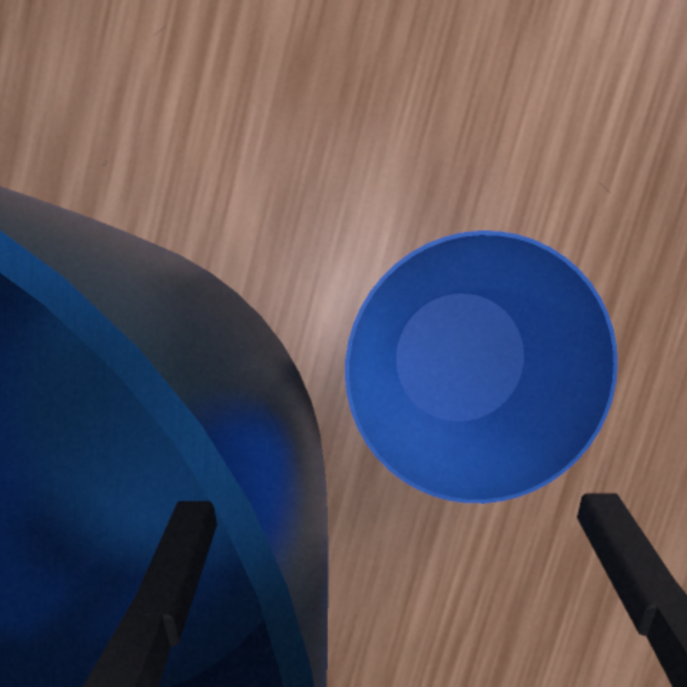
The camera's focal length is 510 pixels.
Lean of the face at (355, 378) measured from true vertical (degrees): 24
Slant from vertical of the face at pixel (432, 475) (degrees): 26
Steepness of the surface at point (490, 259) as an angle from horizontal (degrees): 58
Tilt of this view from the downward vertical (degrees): 6
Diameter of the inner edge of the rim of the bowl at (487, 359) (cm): 9
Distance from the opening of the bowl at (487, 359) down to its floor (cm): 3
